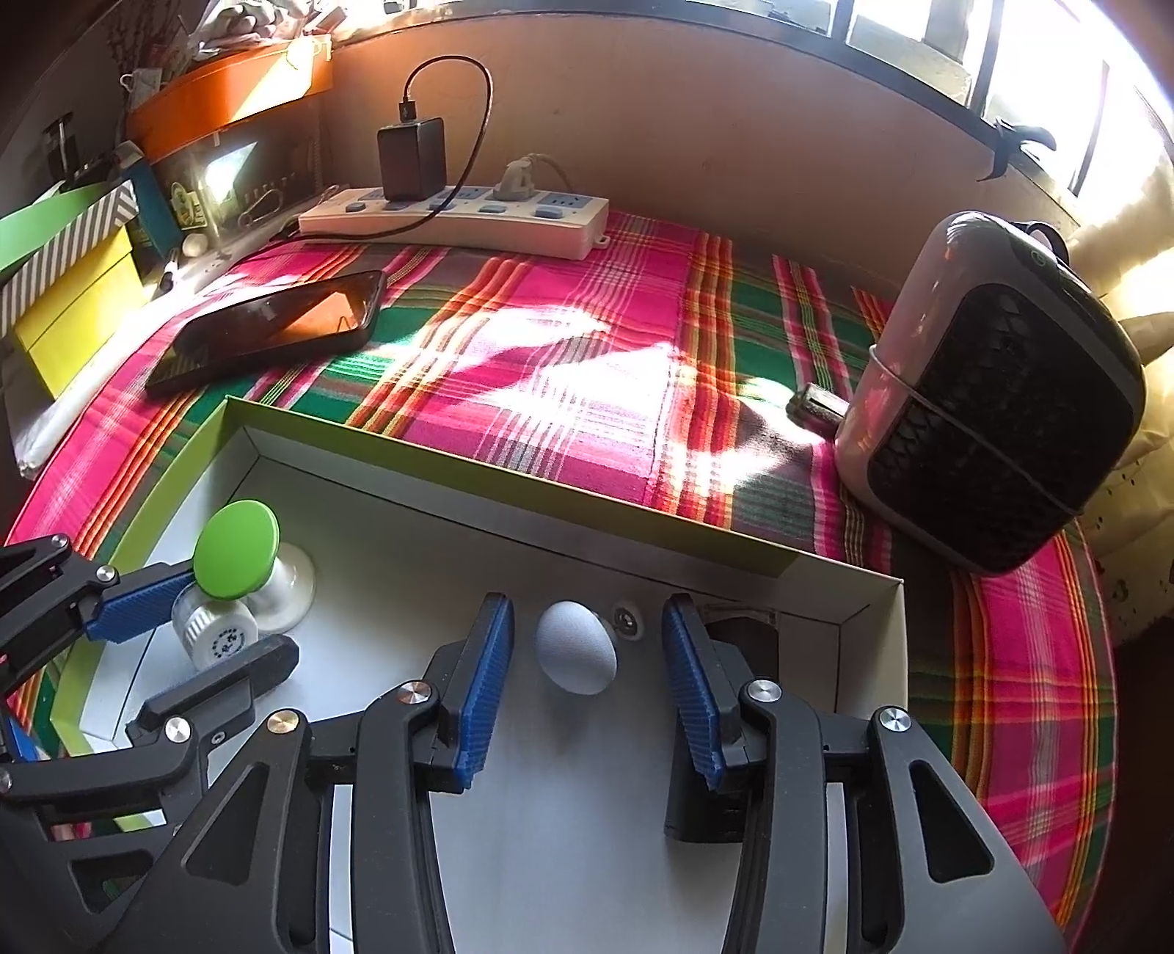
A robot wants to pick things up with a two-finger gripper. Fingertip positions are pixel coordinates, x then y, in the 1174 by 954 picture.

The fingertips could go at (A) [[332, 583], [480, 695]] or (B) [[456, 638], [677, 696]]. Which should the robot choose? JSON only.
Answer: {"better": "B", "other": "misses"}

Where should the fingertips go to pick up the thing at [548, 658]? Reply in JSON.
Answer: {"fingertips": [[497, 640], [640, 671]]}

